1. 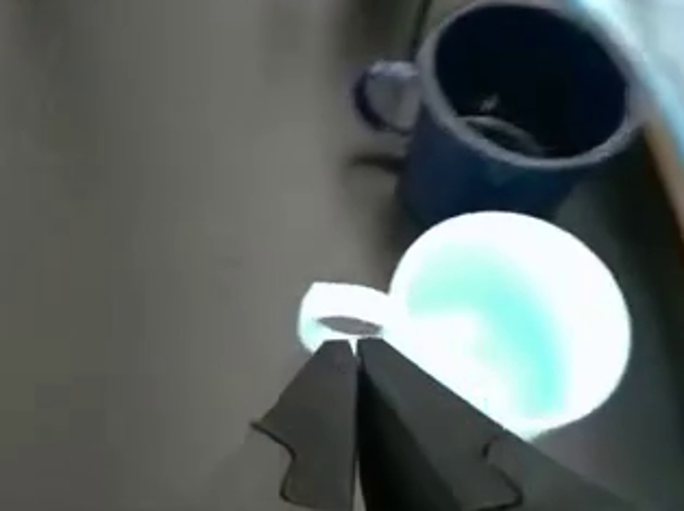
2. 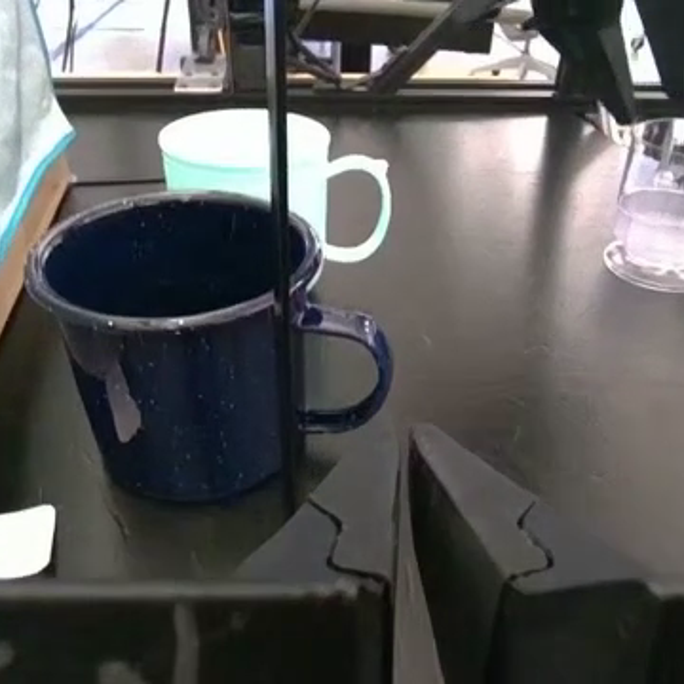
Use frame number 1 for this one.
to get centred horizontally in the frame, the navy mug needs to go left.
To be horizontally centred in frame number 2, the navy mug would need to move right.
